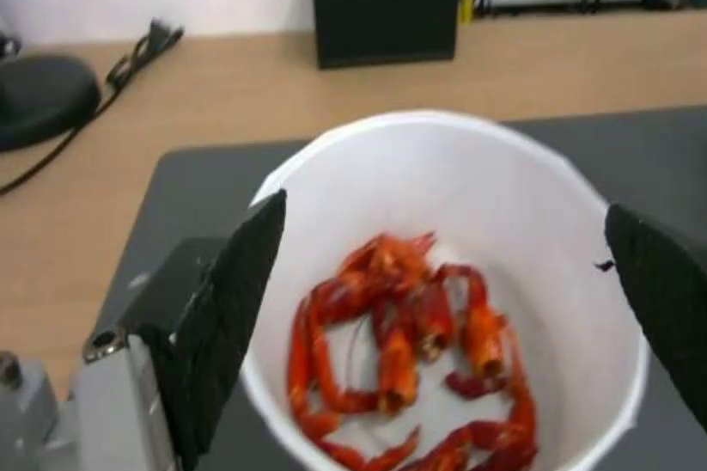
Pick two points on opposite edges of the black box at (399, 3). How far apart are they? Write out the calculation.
Physical size ≈ 19.7 cm
Endpoints: (314, 8), (458, 0)
Apparent size = sqrt((458 - 314)^2 + (8 - 0)^2) = 144 px
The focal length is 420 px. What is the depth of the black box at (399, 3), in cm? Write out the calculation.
Distance = focal length * physical size / apparent size = 420 * 19.7 / 144 = 57.5 cm
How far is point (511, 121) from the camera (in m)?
0.525
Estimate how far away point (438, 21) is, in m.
0.597
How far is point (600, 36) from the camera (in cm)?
70.8
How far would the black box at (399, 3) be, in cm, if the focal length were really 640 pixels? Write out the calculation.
Distance = focal length * physical size / apparent size = 640 * 19.7 / 144 = 87.6 cm
